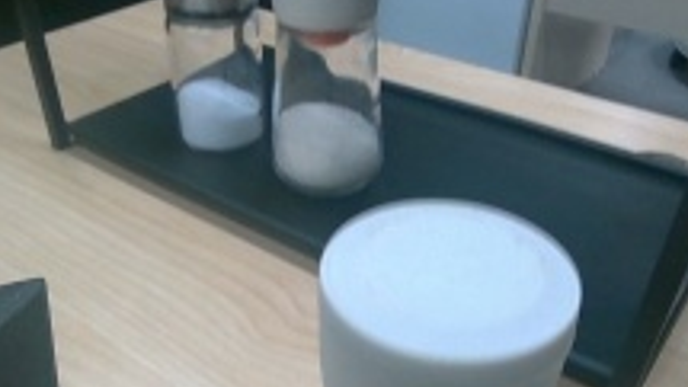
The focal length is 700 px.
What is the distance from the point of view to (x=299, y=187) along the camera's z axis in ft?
1.463

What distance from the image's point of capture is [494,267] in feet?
0.561

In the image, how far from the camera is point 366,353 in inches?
6.08

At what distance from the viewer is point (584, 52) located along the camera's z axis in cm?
220.0

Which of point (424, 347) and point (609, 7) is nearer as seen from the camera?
point (424, 347)

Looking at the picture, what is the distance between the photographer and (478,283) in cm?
16.6

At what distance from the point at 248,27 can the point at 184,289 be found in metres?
0.182

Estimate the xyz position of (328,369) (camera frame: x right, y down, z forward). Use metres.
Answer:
(-0.004, 0.044, 0.172)

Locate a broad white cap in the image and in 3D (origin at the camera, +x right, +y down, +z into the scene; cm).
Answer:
(449, 299), at (2.4, 2.5, 16.1)

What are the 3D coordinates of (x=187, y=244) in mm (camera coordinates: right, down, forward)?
(-98, 32, 430)

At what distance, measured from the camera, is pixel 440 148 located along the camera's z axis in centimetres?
51.4

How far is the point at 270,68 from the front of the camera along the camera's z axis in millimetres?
614

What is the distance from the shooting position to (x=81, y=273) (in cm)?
40.1

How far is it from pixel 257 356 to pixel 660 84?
7.190 ft

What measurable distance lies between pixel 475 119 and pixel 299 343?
262mm

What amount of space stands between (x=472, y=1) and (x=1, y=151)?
1608 mm

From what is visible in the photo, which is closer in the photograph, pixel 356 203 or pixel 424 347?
pixel 424 347
